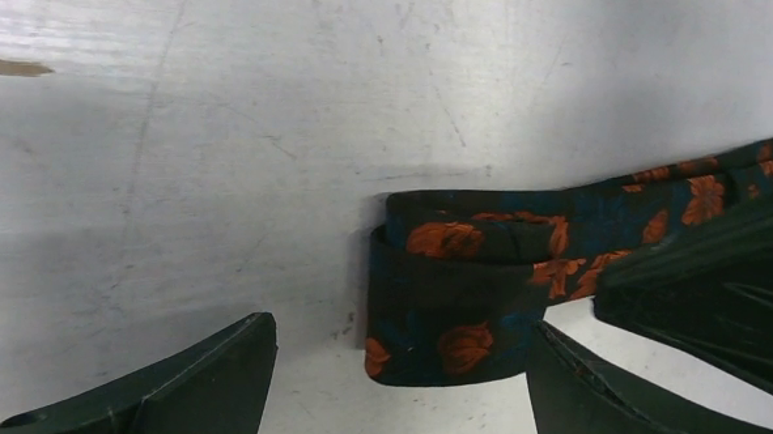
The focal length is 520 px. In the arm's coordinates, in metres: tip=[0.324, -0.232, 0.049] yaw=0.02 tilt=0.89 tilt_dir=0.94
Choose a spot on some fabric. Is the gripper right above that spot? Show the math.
Fabric: pixel (468, 264)
Where the gripper would land: (373, 316)
Offset right in the picture ~ 0.021 m
Offset up in the picture ~ 0.018 m
Picture right, in the arm's axes = (cos(yaw), sin(yaw)) = (cos(0.02), sin(0.02)) = (1.000, 0.020)
Picture up, in the arm's axes = (-sin(yaw), cos(yaw)) = (-0.020, 1.000)
Move = offset right * picture right + offset up * picture up = 0.021 * (1.000, 0.020) + 0.018 * (-0.020, 1.000) = (0.021, 0.018) m
Target = tip + move = (0.324, -0.232) + (0.021, 0.018) = (0.345, -0.214) m
Length of the move = sqrt(0.021**2 + 0.018**2) = 0.028 m
Lined up (within 0.02 m)? 0.028 >= 0.02, so no
